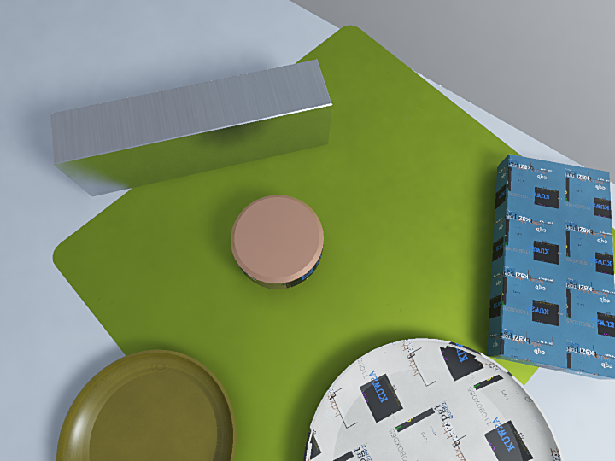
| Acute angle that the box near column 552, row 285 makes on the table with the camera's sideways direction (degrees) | 79° |
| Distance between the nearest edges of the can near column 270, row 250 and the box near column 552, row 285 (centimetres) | 16 cm |
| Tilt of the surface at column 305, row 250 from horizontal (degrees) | 0° |
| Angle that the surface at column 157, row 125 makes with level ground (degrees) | 0° |
